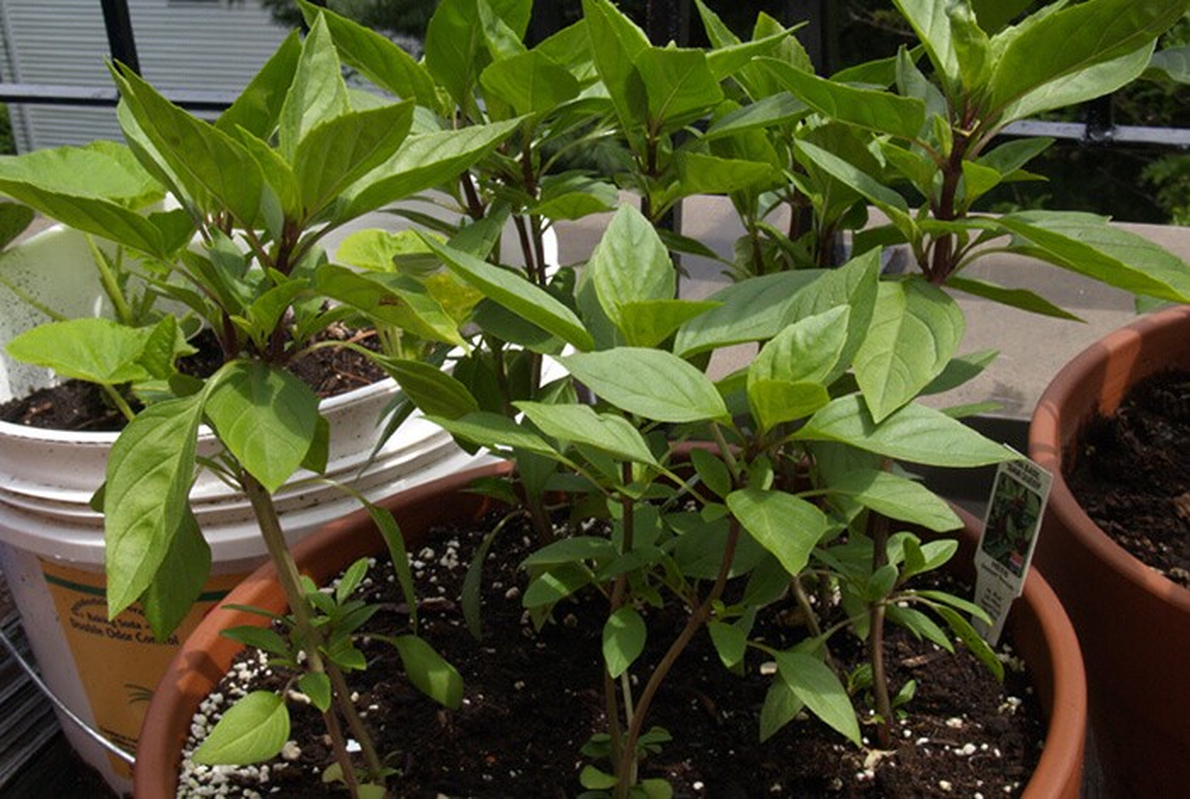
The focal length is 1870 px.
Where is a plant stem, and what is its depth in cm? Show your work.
Pixel: (308, 629)
Endpoints: (247, 473), (373, 779)
Size in the image = √((373 − 247)² + (779 − 473)²) = 331 px
Real size ≈ 13.3 cm
Depth = focal length × real size / size in the image = 1870 × 13.3 / 331 = 75.1 cm
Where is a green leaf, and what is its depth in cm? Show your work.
Pixel: (148, 493)
Endpoints: (114, 616), (174, 400)
Size in the image = √((174 − 114)² + (616 − 400)²) = 224 px
Real size ≈ 8.0 cm
Depth = focal length × real size / size in the image = 1870 × 8.0 / 224 = 66.8 cm
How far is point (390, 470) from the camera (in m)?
1.03
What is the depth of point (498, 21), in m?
0.81
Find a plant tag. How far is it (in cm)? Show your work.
Pixel: (1008, 539)
Endpoints: (988, 643), (1025, 458)
Size in the image = √((1025 − 988)² + (643 − 458)²) = 189 px
Real size ≈ 8.5 cm
Depth = focal length × real size / size in the image = 1870 × 8.5 / 189 = 84.1 cm
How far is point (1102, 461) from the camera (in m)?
1.00
